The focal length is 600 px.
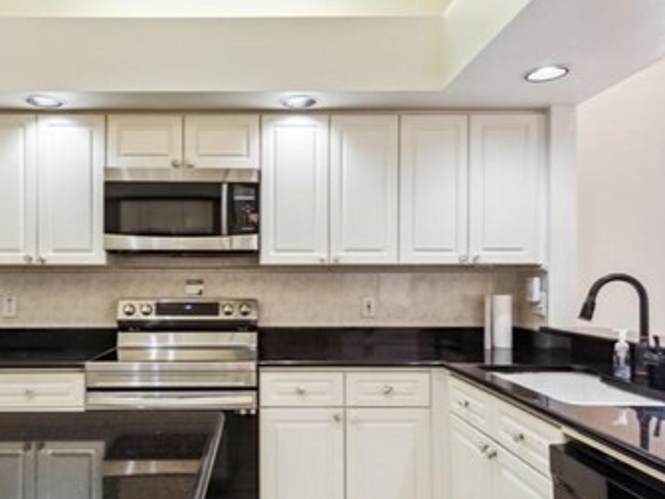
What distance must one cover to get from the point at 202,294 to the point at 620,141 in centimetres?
247

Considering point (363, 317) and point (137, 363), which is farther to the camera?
point (363, 317)

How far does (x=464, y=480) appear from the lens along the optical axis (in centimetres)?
267

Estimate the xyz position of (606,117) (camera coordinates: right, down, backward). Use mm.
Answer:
(1487, -720, -3557)

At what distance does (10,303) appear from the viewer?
3.18m

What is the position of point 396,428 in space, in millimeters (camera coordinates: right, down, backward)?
(294, 860, -2896)

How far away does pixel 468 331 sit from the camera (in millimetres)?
3522

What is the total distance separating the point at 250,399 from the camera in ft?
9.22

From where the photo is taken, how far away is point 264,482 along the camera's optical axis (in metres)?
2.81

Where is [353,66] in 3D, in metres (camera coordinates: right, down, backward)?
(0.08, -0.85, -2.87)

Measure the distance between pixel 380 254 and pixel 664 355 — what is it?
4.33 ft

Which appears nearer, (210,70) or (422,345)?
(210,70)

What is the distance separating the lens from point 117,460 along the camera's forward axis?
125 cm

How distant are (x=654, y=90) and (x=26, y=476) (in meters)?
3.67

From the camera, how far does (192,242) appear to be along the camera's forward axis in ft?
9.79

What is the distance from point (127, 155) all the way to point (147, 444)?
77.3 inches

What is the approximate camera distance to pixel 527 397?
2.08 metres

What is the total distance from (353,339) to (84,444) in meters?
2.18

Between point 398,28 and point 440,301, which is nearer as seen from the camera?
point 398,28

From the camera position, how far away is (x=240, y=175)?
3029mm

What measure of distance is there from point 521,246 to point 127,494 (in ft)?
8.59
